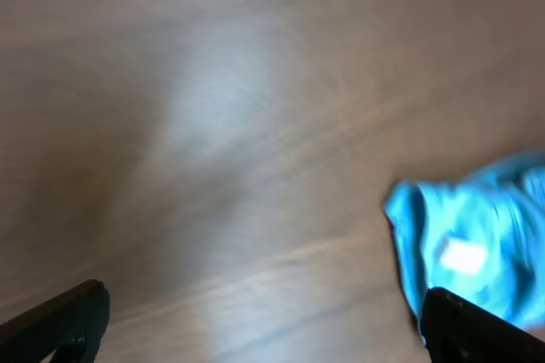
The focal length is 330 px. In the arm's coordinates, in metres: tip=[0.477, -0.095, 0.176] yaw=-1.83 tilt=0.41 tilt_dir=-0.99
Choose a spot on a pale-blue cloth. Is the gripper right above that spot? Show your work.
Pale-blue cloth: at (514, 210)
Going straight down, the gripper lands at: (203, 190)
Error right in the image ≈ 0.308 m
Error up in the image ≈ -0.027 m
Image right, in the arm's axes = (cos(yaw), sin(yaw)) = (cos(-1.83), sin(-1.83)) = (-0.256, -0.967)
Image up, in the arm's axes = (-sin(yaw), cos(yaw)) = (0.967, -0.256)
Move = error right · image right + error up · image up = 0.308 · (-0.256, -0.967) + (-0.027) · (0.967, -0.256) = (-0.105, -0.291) m
Target = tip + move = (0.477, -0.095) + (-0.105, -0.291) = (0.372, -0.386) m
Distance to move = √((-0.105)² + (-0.291)²) = 0.309 m
Lined up (within 0.02 m)? 0.309 ≥ 0.02, so no
